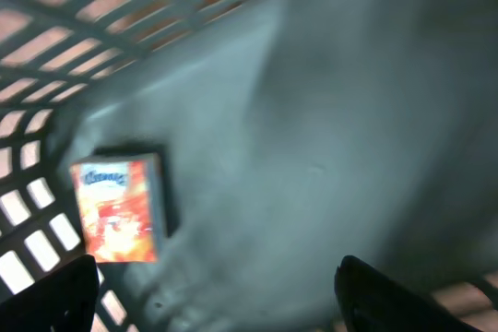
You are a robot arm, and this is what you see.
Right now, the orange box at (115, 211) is 122 mm from the gripper tips.
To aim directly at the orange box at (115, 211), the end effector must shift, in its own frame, down.
